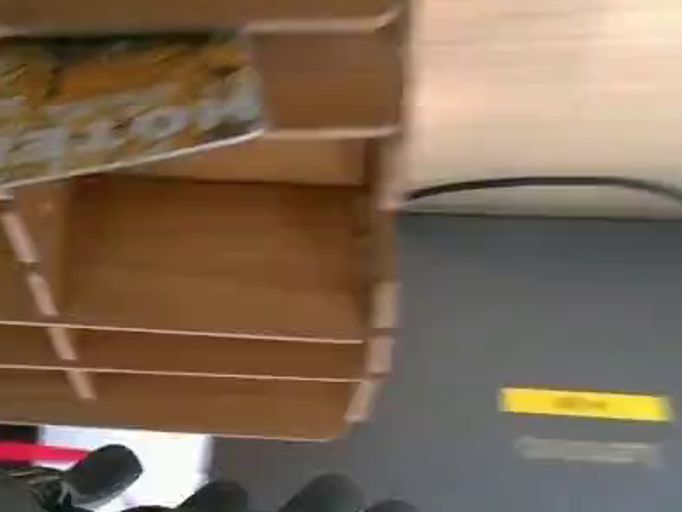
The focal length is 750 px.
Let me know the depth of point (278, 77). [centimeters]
18.7
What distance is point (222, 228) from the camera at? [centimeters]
24.8
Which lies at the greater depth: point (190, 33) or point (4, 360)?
point (4, 360)
